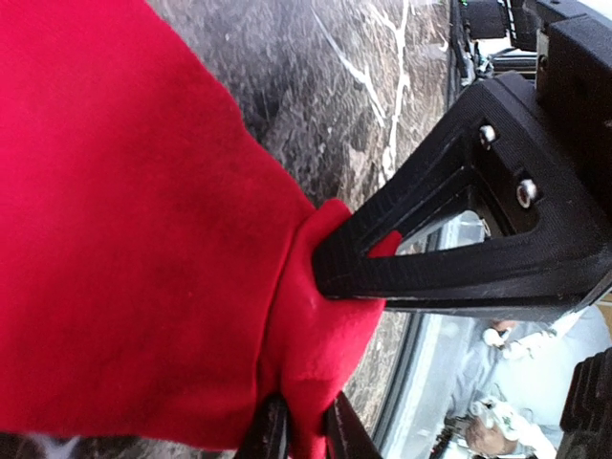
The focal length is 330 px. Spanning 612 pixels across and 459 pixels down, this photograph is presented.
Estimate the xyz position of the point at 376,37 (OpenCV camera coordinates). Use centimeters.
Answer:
(4.0, -9.9, 14.5)

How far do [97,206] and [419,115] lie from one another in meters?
0.210

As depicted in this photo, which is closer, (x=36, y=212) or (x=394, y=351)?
(x=36, y=212)

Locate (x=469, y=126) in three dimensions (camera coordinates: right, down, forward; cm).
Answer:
(4.9, -3.0, 8.2)

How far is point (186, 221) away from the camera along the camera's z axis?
2.69 inches

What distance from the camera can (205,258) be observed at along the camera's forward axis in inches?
2.86

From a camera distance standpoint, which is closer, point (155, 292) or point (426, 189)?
point (155, 292)

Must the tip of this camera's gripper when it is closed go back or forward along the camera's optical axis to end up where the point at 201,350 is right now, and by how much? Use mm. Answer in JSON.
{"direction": "back", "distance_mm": 19}

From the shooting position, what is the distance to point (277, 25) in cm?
8.8

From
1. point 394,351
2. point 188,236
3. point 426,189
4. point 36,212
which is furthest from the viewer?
point 394,351

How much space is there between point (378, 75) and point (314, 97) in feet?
0.209

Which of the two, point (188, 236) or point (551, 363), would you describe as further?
point (551, 363)

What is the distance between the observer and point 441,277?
73 millimetres

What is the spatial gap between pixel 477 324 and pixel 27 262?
3.466 feet

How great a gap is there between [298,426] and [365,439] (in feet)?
0.072

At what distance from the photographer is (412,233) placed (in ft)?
0.323

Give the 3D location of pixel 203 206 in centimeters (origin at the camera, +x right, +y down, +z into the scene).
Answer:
(-2.1, -0.6, 7.1)

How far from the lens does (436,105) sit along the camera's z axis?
0.818ft

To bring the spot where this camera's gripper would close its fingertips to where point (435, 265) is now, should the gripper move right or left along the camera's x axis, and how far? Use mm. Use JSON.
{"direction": "right", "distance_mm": 31}

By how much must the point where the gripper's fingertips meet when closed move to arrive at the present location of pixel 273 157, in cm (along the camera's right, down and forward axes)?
(-0.9, -7.3, 0.2)

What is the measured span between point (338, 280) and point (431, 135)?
1.97 inches

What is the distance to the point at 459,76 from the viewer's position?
34.3 centimetres

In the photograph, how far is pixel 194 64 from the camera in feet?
0.210

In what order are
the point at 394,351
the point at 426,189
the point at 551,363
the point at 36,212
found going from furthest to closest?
the point at 551,363 > the point at 394,351 > the point at 426,189 > the point at 36,212

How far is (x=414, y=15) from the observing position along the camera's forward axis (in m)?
0.201

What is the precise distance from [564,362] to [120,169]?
3.643 ft

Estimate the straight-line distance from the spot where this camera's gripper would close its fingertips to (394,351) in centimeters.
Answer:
13.6
